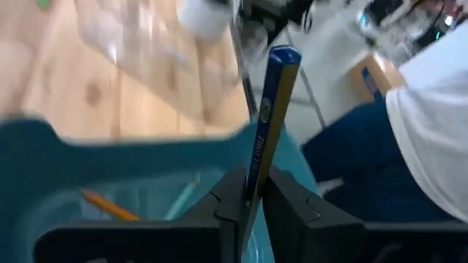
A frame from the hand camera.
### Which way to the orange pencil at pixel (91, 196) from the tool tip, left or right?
Left, no doubt.

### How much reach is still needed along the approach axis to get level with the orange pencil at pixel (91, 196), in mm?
113 millimeters forward.

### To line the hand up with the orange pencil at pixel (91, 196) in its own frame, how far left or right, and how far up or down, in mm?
It's 163 millimeters left and 92 millimeters down.

